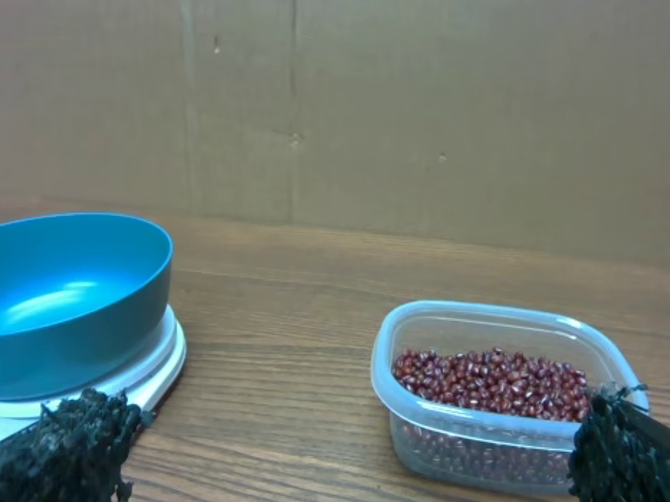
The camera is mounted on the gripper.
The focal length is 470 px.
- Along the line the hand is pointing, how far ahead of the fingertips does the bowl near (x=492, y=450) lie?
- 4.7 inches
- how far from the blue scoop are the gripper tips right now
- 14.7 inches
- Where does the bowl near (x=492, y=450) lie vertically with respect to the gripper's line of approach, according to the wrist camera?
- 5.6 inches down
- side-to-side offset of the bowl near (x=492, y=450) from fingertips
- 3.0 inches right
